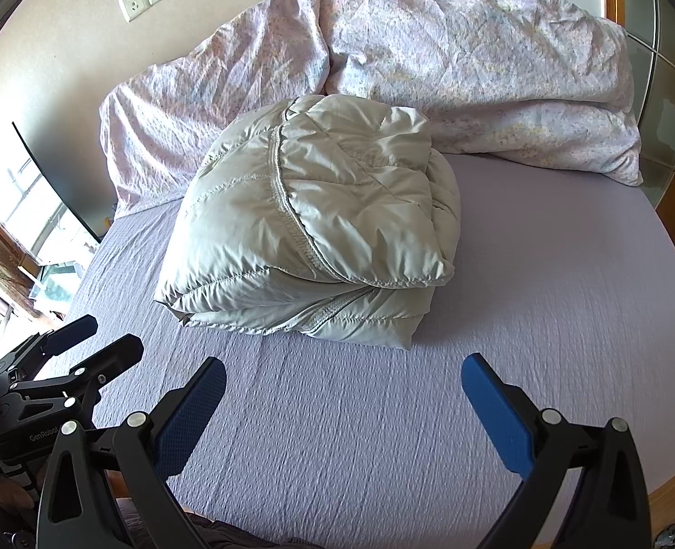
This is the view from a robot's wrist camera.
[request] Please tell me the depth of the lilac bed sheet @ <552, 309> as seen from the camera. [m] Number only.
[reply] 0.236
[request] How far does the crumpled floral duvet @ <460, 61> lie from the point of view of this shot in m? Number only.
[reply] 0.292
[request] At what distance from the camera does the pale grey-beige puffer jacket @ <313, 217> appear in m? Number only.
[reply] 0.199
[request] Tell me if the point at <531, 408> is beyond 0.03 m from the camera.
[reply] Yes.
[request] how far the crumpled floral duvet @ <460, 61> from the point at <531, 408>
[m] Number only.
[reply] 0.431
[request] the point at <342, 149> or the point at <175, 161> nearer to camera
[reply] point at <342, 149>
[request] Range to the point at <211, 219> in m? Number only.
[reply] 0.221
